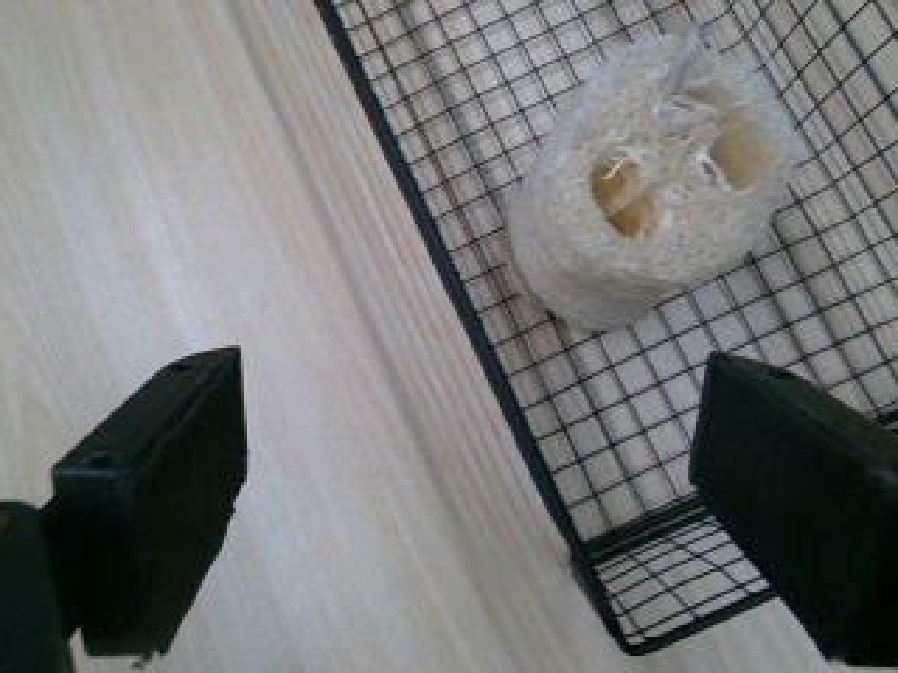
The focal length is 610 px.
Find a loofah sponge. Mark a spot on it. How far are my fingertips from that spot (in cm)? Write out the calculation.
Where the fingertips would meet: pixel (457, 371), depth ≈ 11.2 cm
Loofah sponge: pixel (652, 192), depth ≈ 15.5 cm
Ahead = object depth − fingertip depth = 15.5 − 11.2 = 4.3 cm
Right of the fingertips ≈ 5.3 cm
Down from the fingertips ≈ -4.3 cm
Straight-line distance = √(ahead² + right² + down²) = √(4.3² + 5.3² + (-4.3)²) = 8.1 cm
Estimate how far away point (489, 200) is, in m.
0.238
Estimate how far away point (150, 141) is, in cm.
25.5
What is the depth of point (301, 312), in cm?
23.9
